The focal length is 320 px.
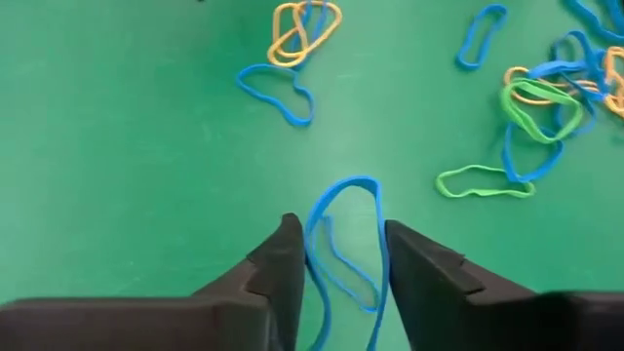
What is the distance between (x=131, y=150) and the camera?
0.245 m

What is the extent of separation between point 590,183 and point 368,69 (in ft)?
0.686

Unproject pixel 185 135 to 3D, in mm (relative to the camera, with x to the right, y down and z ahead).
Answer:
(-103, -34, 250)

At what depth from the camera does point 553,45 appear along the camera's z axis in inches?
11.54

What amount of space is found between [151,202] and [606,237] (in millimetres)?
357

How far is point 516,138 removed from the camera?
0.266 m

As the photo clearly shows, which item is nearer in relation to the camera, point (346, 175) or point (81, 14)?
point (346, 175)

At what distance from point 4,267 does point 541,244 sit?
1.299ft

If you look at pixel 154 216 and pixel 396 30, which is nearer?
pixel 154 216

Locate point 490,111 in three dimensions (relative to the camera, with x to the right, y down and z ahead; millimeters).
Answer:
(152, -57, 272)

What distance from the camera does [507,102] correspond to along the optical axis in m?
0.261

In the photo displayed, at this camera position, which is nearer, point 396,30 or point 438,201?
point 438,201

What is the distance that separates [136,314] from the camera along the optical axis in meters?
0.034

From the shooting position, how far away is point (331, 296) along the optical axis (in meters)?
0.227

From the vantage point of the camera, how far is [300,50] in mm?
276

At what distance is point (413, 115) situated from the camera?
0.267 meters

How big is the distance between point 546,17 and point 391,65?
0.167 meters
